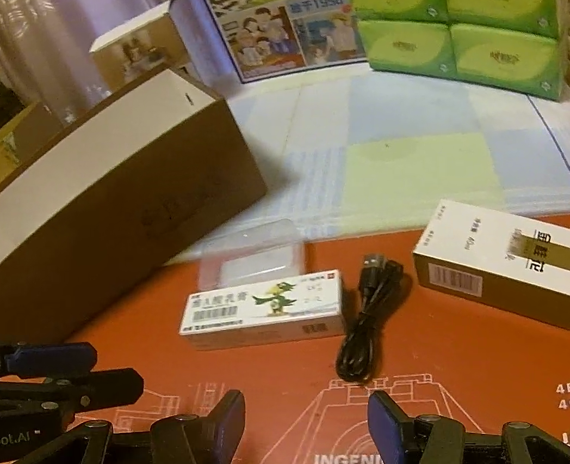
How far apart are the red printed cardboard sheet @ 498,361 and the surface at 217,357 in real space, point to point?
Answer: 0.205 meters
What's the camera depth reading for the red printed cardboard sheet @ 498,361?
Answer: 0.223 meters
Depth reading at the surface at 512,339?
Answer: 0.230 meters
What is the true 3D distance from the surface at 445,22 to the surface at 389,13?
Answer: 0.073 meters
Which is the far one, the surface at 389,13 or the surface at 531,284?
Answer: the surface at 389,13
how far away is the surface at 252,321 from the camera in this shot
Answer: 0.283 meters
